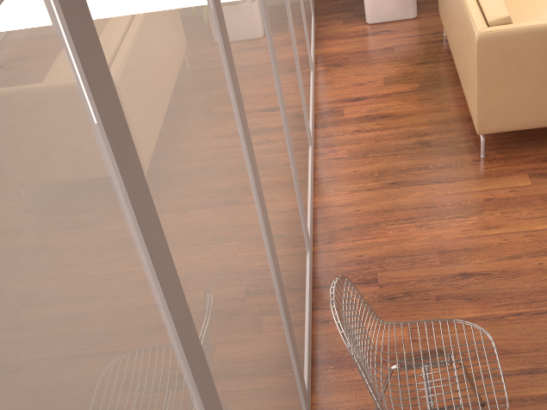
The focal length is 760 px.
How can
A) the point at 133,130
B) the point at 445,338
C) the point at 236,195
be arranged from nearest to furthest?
the point at 133,130 → the point at 236,195 → the point at 445,338

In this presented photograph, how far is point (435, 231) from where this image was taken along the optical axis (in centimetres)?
403

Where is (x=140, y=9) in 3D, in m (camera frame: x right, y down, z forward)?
(-0.24, -0.35, 1.40)

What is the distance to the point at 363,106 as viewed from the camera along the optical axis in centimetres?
524

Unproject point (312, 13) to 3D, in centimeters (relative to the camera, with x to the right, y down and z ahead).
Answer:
(32, -157, 630)

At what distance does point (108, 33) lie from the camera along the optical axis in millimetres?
1210

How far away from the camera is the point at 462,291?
3629 mm

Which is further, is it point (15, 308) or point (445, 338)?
point (445, 338)

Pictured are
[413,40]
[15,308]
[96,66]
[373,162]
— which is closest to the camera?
[15,308]

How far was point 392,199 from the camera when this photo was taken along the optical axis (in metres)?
4.33

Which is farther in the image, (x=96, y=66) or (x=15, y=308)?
(x=96, y=66)

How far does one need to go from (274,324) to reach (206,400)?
102 centimetres

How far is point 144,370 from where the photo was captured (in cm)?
119

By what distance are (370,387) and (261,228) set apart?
24.4 inches

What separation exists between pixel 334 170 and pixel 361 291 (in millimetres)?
1111

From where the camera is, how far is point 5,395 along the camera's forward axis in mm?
771

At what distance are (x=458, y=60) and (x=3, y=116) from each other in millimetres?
4402

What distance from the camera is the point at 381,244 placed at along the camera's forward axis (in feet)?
13.2

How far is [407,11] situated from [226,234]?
4.78m

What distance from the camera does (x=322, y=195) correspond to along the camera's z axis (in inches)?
176

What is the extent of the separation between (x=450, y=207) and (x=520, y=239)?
463mm

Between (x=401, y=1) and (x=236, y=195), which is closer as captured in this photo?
(x=236, y=195)

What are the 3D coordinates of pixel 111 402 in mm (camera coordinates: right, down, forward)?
(-220, 270, 1042)
